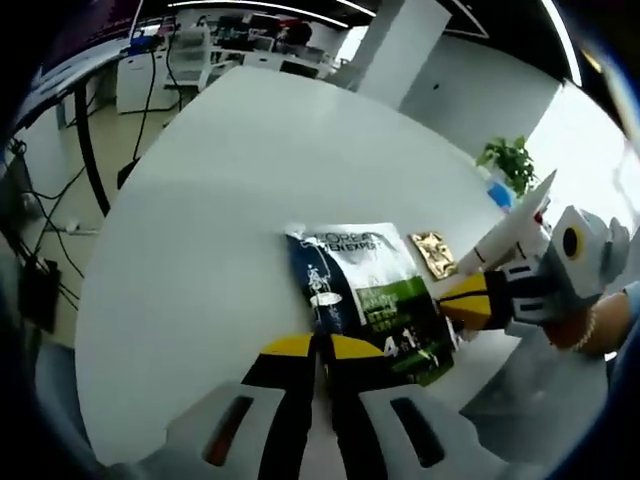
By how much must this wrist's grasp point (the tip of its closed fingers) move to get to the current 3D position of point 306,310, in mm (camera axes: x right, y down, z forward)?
(-9, -3, 13)

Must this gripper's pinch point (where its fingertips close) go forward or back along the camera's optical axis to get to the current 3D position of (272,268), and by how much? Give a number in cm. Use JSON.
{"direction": "forward", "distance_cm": 2.4}

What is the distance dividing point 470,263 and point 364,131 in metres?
0.362

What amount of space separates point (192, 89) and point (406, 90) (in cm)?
266.2

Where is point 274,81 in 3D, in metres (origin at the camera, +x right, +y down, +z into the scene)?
(-0.162, -0.519, 0.538)

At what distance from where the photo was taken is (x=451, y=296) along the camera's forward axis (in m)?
0.153

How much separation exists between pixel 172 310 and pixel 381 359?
12.1 centimetres

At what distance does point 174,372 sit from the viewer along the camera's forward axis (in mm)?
80

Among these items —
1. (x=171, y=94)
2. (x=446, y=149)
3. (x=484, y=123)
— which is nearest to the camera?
(x=446, y=149)

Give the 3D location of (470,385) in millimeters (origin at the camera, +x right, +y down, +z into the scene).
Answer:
(144, 142, 133)

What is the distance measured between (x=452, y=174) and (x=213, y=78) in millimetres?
1897

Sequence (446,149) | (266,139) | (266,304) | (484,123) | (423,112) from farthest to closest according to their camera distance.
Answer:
1. (423,112)
2. (484,123)
3. (446,149)
4. (266,139)
5. (266,304)

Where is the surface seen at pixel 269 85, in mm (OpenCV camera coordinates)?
(-157, -446, 479)

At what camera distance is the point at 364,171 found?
0.960ft

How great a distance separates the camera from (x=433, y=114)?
2572mm

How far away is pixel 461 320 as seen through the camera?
0.147 meters

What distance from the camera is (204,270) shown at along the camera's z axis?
0.417ft

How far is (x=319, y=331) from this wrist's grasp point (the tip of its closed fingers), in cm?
0.8

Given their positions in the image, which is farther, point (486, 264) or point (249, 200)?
point (486, 264)

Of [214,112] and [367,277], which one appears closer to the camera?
[367,277]

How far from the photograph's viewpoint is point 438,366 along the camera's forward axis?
13.3 centimetres

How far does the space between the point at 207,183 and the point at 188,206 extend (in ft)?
0.112

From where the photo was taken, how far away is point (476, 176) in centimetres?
79.2

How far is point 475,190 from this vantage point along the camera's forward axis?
57.4 centimetres

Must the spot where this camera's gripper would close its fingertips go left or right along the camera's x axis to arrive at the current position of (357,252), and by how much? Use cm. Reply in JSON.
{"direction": "right", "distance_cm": 3.0}

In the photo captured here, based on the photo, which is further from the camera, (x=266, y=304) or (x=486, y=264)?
(x=486, y=264)

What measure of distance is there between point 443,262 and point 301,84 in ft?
2.428
